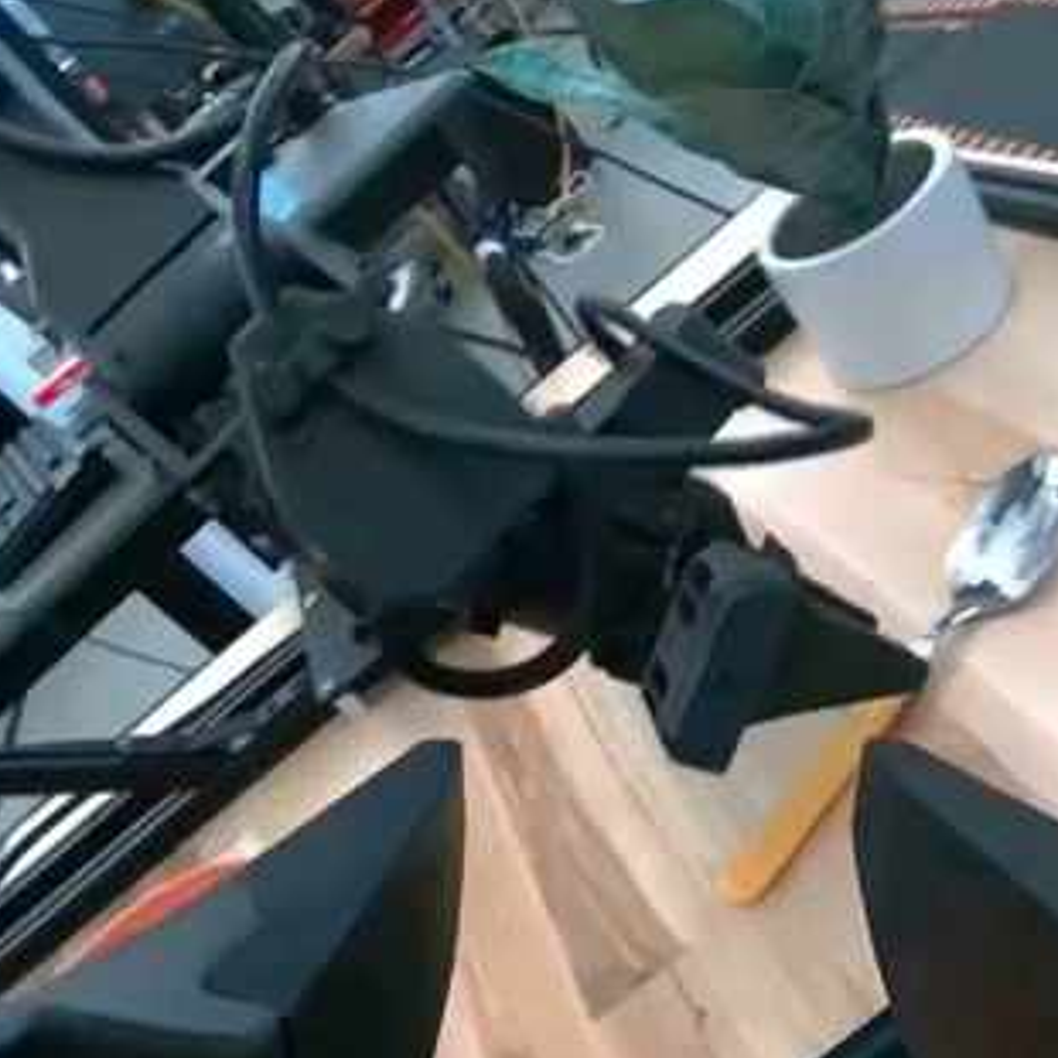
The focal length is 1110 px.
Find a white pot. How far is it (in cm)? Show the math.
Pixel: (899, 298)
Opposite edges: (804, 327), (980, 210)
Apparent size = √((980 − 804)² + (327 − 210)²) = 211 px
Physical size ≈ 8.9 cm
Depth = focal length × physical size / apparent size = 1110 × 8.9 / 211 = 46.8 cm
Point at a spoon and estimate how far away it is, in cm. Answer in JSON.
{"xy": [1005, 547], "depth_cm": 40.1}
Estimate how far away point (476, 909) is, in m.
0.45
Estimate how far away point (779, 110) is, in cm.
43.5
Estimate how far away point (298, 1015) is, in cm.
6.0
